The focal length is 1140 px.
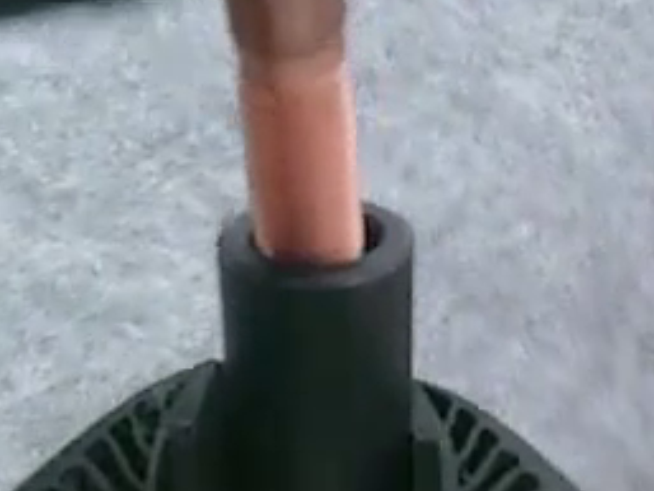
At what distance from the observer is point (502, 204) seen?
0.334m

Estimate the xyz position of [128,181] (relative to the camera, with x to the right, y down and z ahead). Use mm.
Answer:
(-59, -19, 345)

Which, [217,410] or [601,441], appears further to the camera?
[601,441]

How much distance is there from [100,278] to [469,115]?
123 mm

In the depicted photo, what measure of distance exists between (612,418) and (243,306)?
195 mm

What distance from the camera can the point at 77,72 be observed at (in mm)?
374

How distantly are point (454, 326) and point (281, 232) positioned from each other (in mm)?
199

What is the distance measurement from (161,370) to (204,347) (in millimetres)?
13

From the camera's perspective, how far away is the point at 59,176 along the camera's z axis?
1.139 ft

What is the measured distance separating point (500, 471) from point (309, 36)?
4.6 centimetres

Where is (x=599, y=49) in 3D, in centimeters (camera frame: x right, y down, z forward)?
(9.0, -6.5, 37.2)

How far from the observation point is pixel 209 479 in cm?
12.2

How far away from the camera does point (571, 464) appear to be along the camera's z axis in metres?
0.284

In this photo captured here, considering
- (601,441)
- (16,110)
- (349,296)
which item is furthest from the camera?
(16,110)

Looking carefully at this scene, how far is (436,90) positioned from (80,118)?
0.369ft

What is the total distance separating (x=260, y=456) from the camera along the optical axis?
4.86 inches

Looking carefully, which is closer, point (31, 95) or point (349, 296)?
point (349, 296)

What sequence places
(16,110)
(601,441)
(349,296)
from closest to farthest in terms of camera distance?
(349,296)
(601,441)
(16,110)

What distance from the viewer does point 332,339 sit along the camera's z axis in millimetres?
116

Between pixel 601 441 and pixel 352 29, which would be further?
pixel 352 29

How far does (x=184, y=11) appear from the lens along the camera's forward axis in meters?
0.390

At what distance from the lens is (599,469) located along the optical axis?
0.283m

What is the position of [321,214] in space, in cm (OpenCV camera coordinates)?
(-0.1, -0.3, 11.4)
